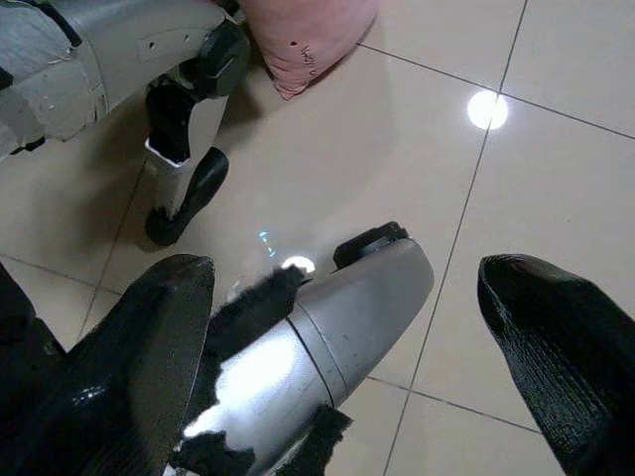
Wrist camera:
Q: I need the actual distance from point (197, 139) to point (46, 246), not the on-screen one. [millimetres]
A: 348 millimetres
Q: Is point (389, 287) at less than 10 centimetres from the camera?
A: no
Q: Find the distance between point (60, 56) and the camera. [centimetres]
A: 26.0 centimetres
